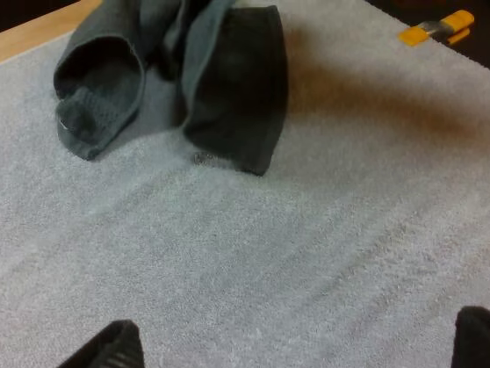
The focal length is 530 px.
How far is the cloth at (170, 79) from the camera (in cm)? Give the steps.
True span ≈ 23.0 cm
Edge pixels: (56, 70), (286, 90)
Span in pixels = sqrt((286 - 56)^2 + (90 - 70)^2) = 231 px
Distance = focal length * true span / span in pixels = 530 * 23.0 / 231 = 52.8 cm
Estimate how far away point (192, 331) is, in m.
0.411
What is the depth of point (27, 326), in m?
0.402
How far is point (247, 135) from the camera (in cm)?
53.2
